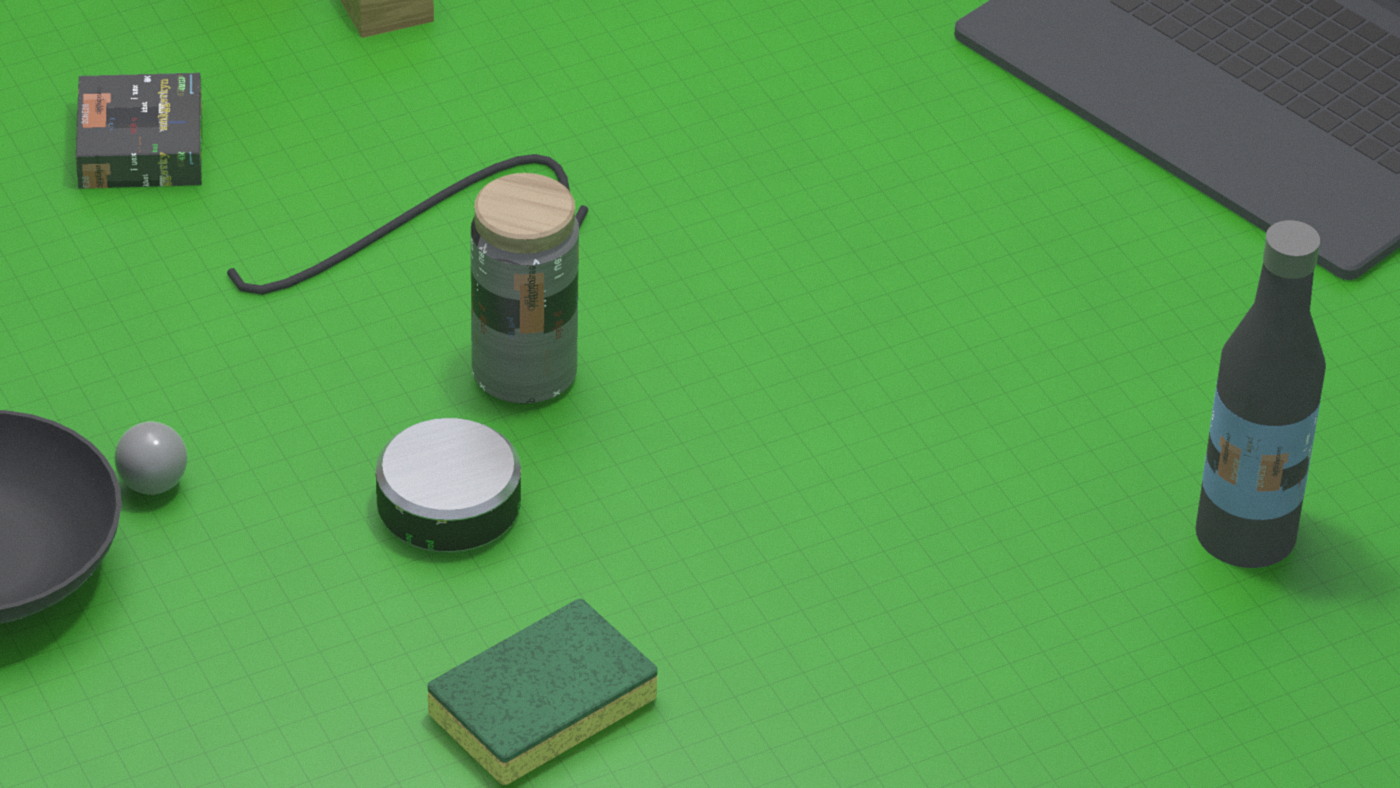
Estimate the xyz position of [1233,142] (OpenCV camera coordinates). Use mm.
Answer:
(345, -163, 2859)

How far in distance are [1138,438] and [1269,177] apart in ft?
0.832

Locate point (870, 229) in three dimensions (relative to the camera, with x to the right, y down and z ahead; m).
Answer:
(0.108, -0.104, 2.804)

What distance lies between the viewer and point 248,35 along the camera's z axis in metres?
2.929

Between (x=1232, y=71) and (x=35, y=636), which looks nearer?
(x=35, y=636)

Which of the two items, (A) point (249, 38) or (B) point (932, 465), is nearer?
(B) point (932, 465)

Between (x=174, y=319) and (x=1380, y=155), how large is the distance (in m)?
0.782

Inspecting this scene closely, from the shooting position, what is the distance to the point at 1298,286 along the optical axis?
2463 millimetres

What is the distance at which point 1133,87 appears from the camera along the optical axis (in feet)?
9.505

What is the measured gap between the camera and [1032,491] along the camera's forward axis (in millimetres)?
2634

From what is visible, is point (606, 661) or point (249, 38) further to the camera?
point (249, 38)

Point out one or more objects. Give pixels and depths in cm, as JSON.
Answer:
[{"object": "jar", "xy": [524, 288], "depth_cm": 260.5}, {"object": "ball", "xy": [150, 458], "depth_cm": 258.1}]

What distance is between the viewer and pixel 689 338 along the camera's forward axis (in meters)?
2.724

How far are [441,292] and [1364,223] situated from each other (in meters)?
0.587

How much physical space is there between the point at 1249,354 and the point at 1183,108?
1.379 feet

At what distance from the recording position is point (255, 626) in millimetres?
2535

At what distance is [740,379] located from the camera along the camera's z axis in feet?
8.853

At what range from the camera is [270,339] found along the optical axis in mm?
2712
